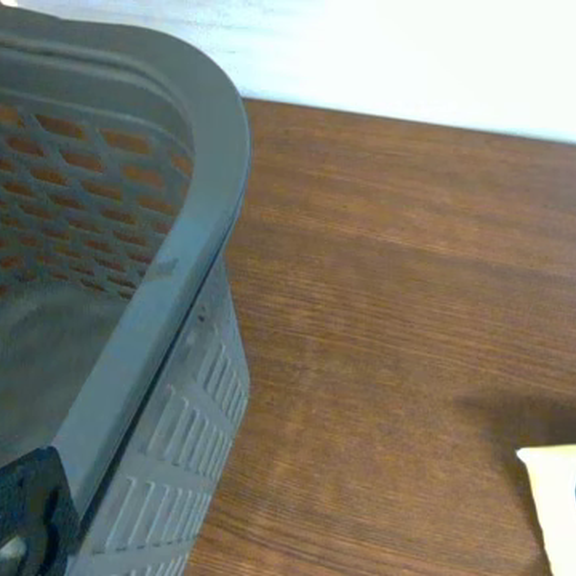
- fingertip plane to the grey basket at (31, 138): 7.9 in
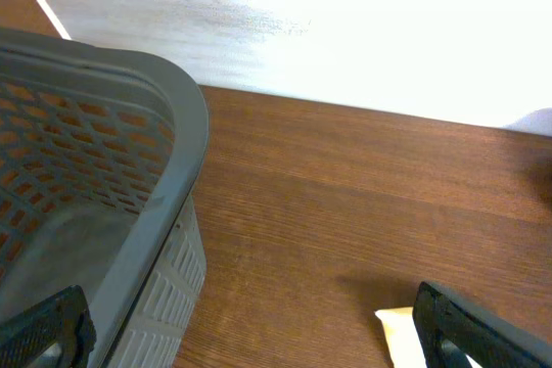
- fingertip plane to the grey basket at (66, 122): 8.7 in
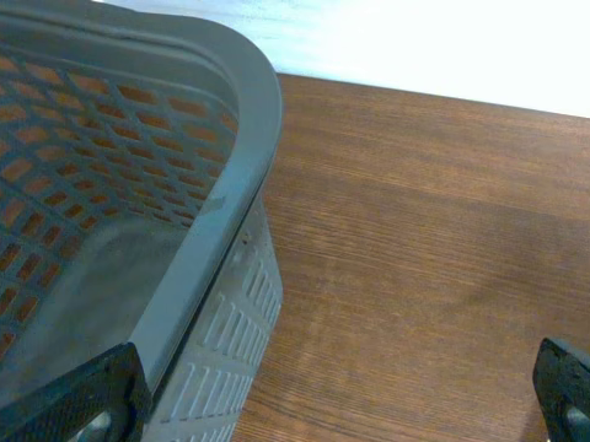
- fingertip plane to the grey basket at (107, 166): 11.1 in
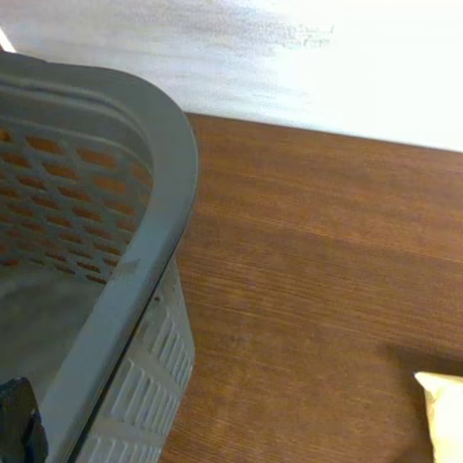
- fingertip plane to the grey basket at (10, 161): 8.4 in
